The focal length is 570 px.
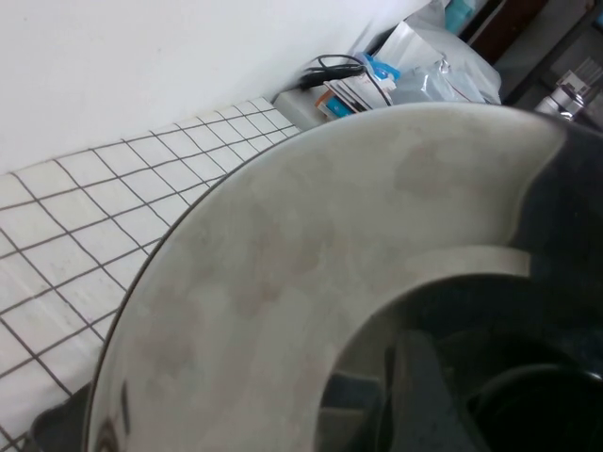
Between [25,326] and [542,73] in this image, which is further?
[542,73]

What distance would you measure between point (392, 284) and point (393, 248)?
0.040ft

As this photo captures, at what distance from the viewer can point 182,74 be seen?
61.6 centimetres

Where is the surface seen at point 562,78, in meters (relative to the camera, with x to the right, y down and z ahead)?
(1.088, -0.641, 2.364)

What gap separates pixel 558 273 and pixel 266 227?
0.307 ft

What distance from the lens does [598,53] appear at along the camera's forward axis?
2.278 m

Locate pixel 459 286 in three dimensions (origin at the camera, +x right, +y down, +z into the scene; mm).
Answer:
(52, 17, 183)

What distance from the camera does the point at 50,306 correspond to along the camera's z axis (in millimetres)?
439

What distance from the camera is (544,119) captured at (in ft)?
0.626

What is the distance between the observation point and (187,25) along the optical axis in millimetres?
552

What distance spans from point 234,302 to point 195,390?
0.091 feet

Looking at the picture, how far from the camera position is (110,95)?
53.4 centimetres

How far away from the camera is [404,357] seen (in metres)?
0.100

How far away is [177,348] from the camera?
6.39 inches

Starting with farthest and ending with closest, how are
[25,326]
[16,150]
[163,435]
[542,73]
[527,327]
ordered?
[542,73] → [16,150] → [25,326] → [527,327] → [163,435]

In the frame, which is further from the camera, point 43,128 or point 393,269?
point 43,128

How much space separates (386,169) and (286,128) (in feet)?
2.374

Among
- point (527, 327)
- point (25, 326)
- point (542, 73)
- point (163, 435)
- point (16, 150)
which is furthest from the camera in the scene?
point (542, 73)

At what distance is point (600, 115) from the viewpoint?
2305mm

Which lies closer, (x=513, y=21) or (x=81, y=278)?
(x=81, y=278)

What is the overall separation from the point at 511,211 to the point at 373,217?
1.75 inches

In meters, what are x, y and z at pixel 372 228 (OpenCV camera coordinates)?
(0.025, -0.002, 0.186)

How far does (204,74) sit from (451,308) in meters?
0.546
